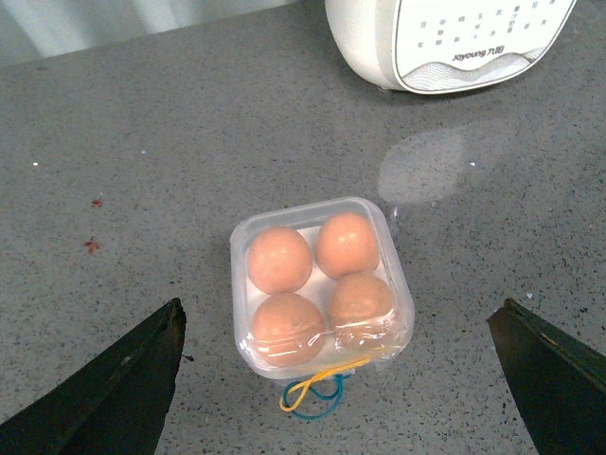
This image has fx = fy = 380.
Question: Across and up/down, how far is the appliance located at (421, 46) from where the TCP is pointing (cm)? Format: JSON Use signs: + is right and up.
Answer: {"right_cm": 9.1, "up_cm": 4.8}

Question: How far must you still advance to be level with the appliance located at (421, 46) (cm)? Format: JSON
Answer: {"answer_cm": 26.8}

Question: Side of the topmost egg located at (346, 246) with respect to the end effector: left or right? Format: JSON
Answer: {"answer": "right"}

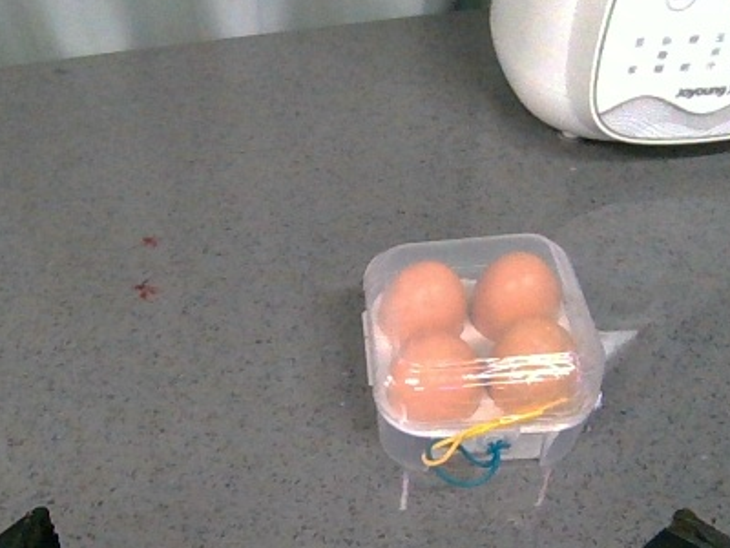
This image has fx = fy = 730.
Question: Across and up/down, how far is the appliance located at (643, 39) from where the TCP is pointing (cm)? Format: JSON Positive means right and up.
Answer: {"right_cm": 20.0, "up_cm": 3.4}

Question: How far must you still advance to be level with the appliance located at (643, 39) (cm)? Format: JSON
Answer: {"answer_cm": 38.3}

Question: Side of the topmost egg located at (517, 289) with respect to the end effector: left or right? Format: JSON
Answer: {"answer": "right"}

